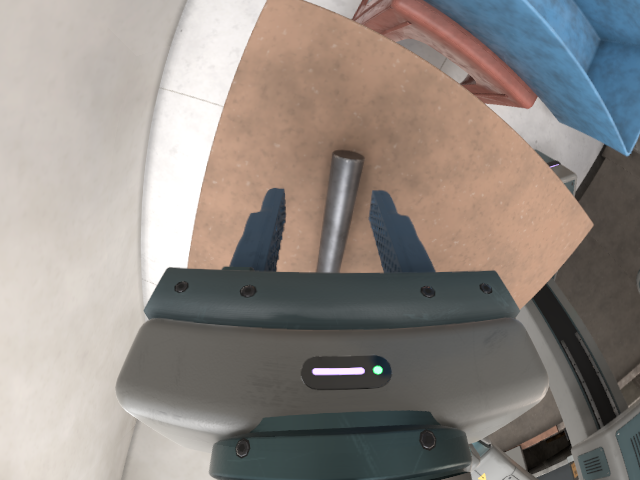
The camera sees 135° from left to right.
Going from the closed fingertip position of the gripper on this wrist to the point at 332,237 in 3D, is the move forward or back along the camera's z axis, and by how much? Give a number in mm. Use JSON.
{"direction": "forward", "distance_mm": 44}

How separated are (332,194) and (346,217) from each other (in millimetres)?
21

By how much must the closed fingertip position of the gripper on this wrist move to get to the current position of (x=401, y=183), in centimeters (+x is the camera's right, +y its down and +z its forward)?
(5.9, -2.2, 4.1)

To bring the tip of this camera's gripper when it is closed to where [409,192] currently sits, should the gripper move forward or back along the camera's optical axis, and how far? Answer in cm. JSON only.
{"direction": "forward", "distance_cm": 4.6}

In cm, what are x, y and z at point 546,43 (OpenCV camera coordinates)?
(22.5, -19.5, 15.0)

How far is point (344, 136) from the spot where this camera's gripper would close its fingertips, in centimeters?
5.7

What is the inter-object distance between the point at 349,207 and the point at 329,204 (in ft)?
0.048

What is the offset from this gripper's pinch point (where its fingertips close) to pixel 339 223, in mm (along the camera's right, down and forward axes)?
(9, 10, 36)

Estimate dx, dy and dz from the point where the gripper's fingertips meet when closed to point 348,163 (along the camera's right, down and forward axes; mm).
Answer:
(14, -28, 9)

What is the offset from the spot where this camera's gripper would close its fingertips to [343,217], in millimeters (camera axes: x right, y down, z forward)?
(12, 6, 34)

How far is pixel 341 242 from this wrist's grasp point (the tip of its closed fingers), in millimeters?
55

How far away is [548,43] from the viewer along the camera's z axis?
148 millimetres

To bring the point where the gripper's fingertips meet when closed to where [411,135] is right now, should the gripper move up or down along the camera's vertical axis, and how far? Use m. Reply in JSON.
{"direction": "up", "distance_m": 0.054}

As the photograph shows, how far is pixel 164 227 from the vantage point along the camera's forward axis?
38.63 inches

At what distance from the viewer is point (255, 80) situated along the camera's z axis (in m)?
0.158

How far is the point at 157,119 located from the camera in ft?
2.400

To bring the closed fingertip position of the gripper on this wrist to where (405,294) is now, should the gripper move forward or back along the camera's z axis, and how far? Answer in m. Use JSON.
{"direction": "back", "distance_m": 0.091}

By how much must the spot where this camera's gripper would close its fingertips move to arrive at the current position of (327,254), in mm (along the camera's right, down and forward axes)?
(1, 34, 55)

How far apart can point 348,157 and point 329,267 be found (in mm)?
93

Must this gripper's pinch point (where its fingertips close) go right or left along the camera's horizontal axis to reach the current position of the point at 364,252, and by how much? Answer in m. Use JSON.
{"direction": "right", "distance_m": 0.035}
